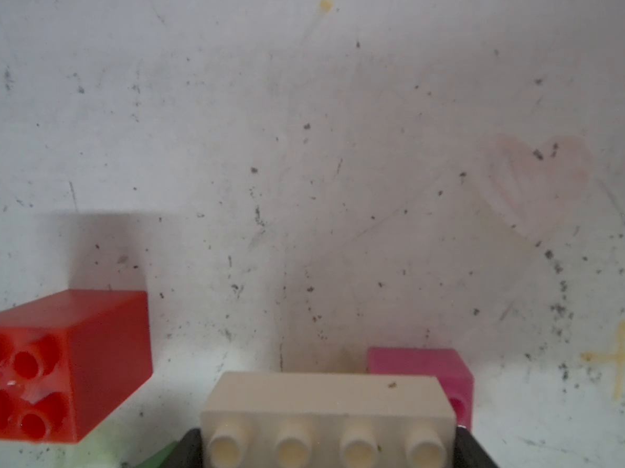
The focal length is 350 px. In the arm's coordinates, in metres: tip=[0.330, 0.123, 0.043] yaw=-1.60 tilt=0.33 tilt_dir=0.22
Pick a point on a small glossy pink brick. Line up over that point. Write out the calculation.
Small glossy pink brick: pixel (391, 361)
Spot straight below the gripper: (330, 444)
Error right in the picture ≈ 0.019 m
Error up in the picture ≈ 0.011 m
Picture right, in the arm's axes = (cos(yaw), sin(yaw)) = (cos(-1.60), sin(-1.60)) = (-0.029, -1.000)
Picture up, in the arm's axes = (-sin(yaw), cos(yaw)) = (1.000, -0.029)
Move = error right × picture right + error up × picture up = 0.019 × (-0.029, -1.000) + 0.011 × (1.000, -0.029) = (0.010, -0.019) m
New position = tip + move = (0.330, 0.123) + (0.010, -0.019) = (0.340, 0.104) m
Distance to move = √(0.010² + (-0.019)²) = 0.021 m
Already lined up (within 0.02 m)? 0.021 ≥ 0.02, so no
